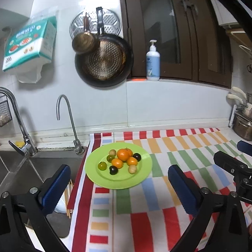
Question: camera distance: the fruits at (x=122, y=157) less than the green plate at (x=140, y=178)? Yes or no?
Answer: No.

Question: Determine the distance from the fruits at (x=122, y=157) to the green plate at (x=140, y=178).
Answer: ~88mm

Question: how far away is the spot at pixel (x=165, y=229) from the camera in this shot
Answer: Depth: 182mm.

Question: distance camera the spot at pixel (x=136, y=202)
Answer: Approximately 262mm.

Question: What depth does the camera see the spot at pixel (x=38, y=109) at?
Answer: Looks like 472mm.

